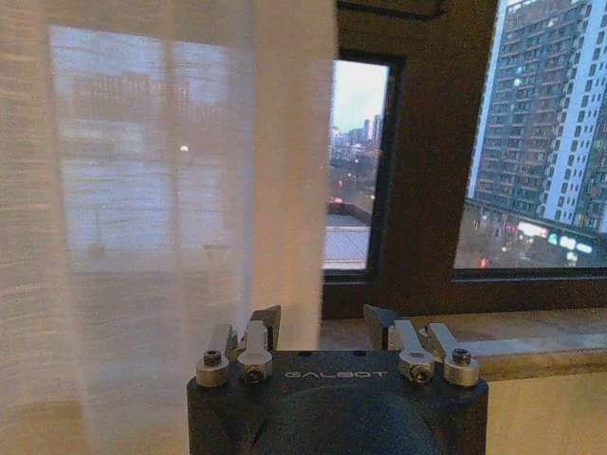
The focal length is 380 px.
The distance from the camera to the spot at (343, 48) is 19.6 inches.
